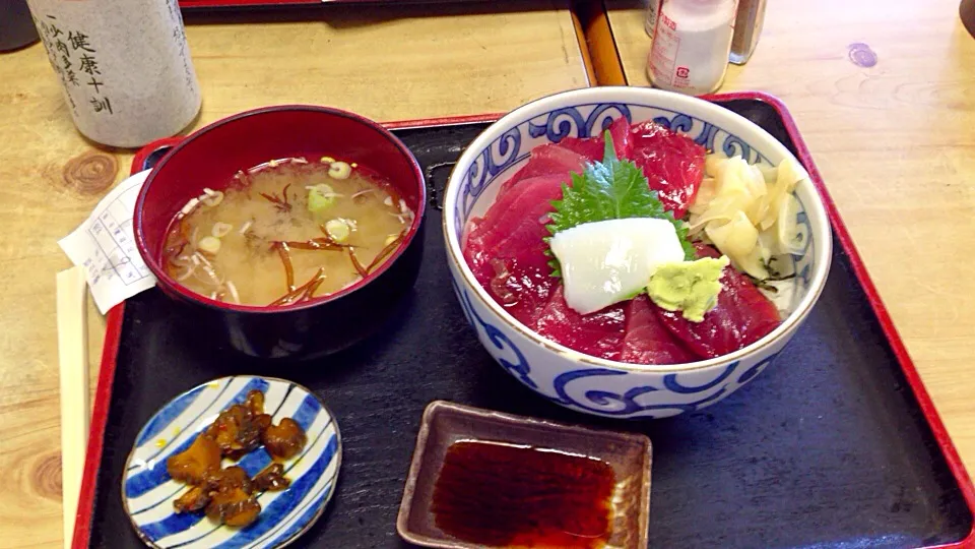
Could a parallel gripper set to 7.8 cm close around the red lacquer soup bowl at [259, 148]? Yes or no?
No.
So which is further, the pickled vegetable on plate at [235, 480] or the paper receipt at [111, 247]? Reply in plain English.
Of the pickled vegetable on plate at [235, 480] and the paper receipt at [111, 247], the camera is farther from the paper receipt.
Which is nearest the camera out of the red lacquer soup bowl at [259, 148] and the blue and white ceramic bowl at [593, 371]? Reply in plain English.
For the red lacquer soup bowl at [259, 148] versus the blue and white ceramic bowl at [593, 371], closer to the camera is the blue and white ceramic bowl.
